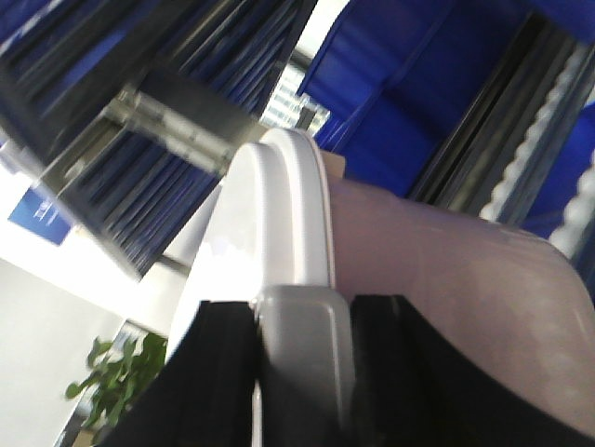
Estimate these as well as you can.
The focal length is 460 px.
- Please tell me the depth of the surface at (280, 148) as seen from the camera. Measure in centimetres. No need to be exact. Return JSON.
- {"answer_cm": 15}
- The surface at (300, 154) is it farther from camera than the surface at (301, 264)? Return JSON.
- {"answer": true}
- Which is at less depth: the surface at (393, 316) or the surface at (445, 215)? Return JSON.
- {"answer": "surface at (393, 316)"}
- What's the camera depth reading for the surface at (201, 330) in centimetres? No need to be exact. Return JSON.
- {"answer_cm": 10}
- Need depth of the surface at (377, 361) from the camera. Measure in centimetres. No need to be exact. Return JSON.
- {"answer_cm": 9}
